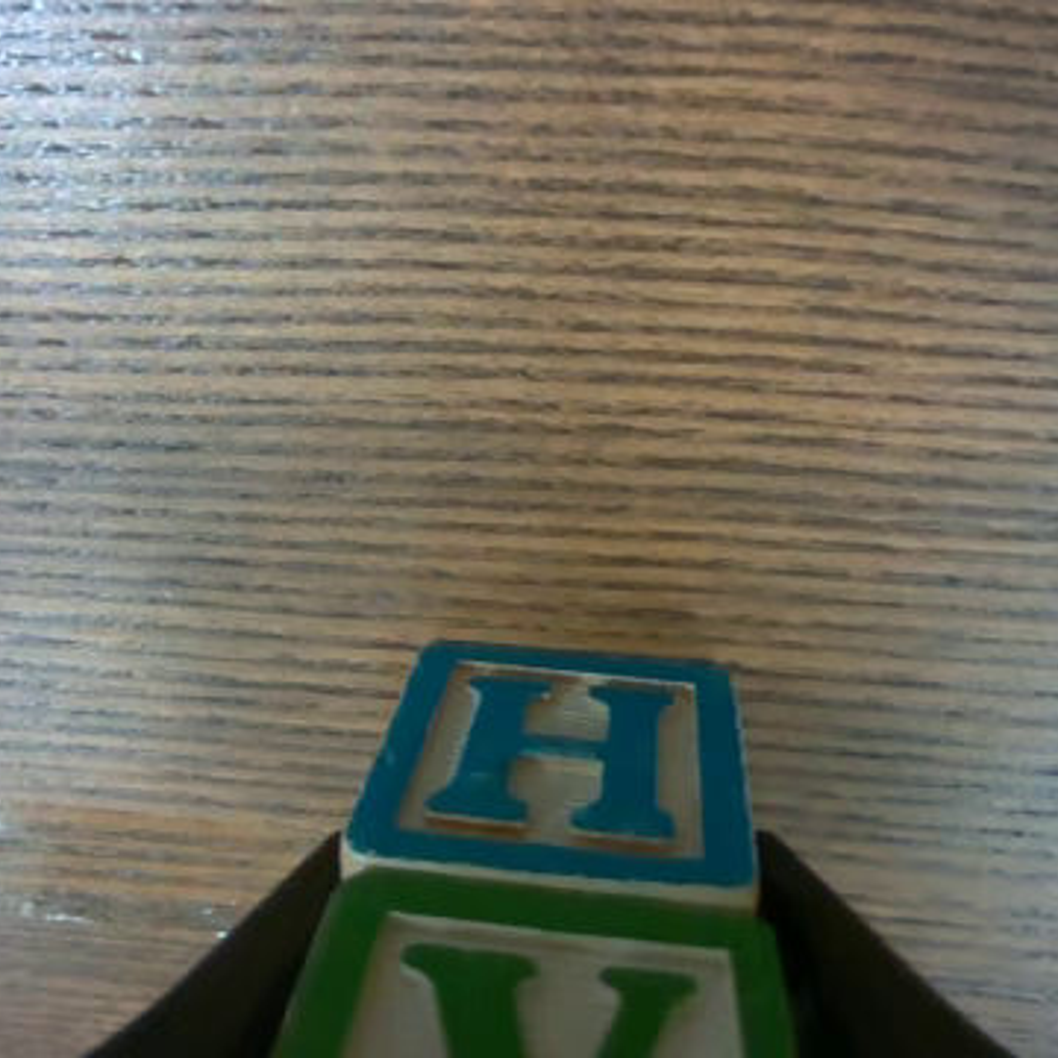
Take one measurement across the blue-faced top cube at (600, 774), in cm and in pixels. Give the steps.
Actual size ≈ 2.9 cm
Opposite edges: (380, 753), (745, 788)
Size in pixels = √((745 − 380)² + (788 − 753)²) = 367 px
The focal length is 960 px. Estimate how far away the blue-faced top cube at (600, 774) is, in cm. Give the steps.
Distance = focal length × actual size / size in pixels = 960 × 2.9 / 367 = 7.6 cm
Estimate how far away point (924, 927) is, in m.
0.105
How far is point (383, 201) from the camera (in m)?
0.078
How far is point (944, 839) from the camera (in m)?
0.099
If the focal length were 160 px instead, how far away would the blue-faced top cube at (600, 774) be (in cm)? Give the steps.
Distance = focal length × actual size / size in pixels = 160 × 2.9 / 367 = 1.3 cm
